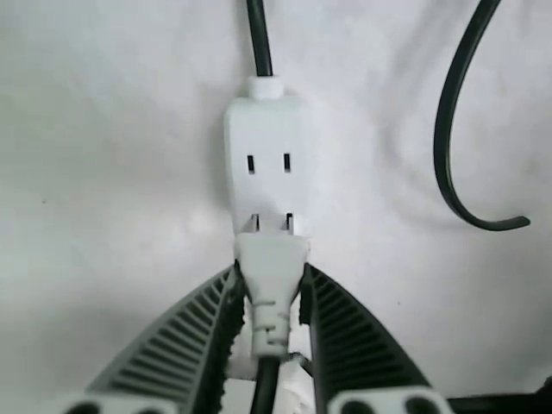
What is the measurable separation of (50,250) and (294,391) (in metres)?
0.135

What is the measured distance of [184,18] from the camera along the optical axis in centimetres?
12.6

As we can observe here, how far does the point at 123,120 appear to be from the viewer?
14.3 cm

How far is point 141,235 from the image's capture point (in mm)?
166

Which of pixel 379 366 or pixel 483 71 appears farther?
pixel 483 71

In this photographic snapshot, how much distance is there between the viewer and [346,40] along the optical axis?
129 millimetres

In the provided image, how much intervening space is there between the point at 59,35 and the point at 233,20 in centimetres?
5.8

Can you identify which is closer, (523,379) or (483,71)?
(483,71)

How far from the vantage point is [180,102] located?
13.9cm

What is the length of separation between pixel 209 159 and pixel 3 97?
7.6 cm

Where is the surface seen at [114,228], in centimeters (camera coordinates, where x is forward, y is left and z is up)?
(16.5, 6.8, -0.8)

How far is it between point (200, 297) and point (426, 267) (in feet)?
0.354

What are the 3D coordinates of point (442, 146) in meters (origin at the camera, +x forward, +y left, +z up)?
(0.135, -0.057, 0.022)

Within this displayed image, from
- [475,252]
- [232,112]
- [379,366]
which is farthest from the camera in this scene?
[475,252]

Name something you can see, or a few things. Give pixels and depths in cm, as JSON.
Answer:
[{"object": "outlet block", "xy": [266, 164], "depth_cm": 12.8}, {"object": "held plug", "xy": [269, 259], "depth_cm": 11.9}]

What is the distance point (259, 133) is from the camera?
125mm

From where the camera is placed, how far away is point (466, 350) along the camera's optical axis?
0.195m

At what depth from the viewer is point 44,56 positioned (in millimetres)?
133
